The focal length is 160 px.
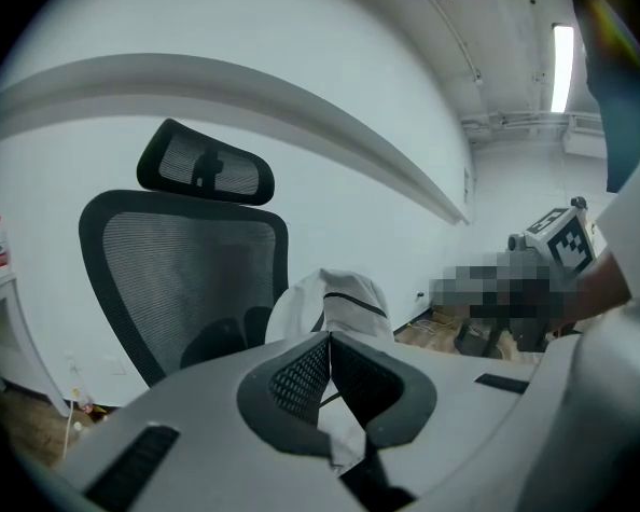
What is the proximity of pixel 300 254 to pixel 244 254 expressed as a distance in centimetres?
30.4

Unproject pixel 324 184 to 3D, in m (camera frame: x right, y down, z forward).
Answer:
(0.021, -0.322, 0.698)

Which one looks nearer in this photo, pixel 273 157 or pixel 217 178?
pixel 217 178

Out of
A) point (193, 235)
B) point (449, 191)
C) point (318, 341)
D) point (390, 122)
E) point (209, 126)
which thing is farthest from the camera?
point (449, 191)

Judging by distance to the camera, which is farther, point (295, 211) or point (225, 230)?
point (295, 211)

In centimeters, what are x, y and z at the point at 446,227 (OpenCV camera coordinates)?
(146.6, -32.3, 157.5)

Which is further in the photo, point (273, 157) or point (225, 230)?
point (273, 157)

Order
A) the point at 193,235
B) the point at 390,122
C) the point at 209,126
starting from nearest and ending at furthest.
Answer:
the point at 193,235 → the point at 209,126 → the point at 390,122

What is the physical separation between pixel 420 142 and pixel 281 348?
126.5 cm

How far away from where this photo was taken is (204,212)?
0.320 metres

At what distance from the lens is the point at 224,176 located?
1.165 feet

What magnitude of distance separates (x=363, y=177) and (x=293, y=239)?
51.3 centimetres

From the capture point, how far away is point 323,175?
2.247 feet

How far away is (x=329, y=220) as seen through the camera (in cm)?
74.2

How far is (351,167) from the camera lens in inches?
29.69

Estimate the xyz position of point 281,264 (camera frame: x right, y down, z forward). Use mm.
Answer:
(-125, 28, 525)

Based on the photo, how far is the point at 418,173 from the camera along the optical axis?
0.885 m

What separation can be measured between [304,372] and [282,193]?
632 mm

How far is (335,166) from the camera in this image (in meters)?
0.706

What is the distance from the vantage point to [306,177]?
2.125 ft

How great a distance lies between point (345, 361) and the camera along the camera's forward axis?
88mm

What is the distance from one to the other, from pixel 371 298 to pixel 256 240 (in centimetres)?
35.1

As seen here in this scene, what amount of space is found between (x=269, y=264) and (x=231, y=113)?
56.9 centimetres
